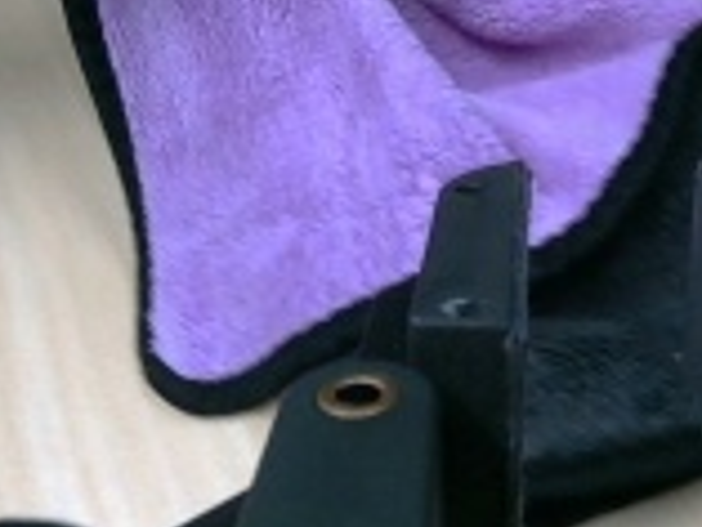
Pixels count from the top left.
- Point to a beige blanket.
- not in frame
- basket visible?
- no
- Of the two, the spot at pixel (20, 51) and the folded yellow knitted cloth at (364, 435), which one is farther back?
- folded yellow knitted cloth not visible
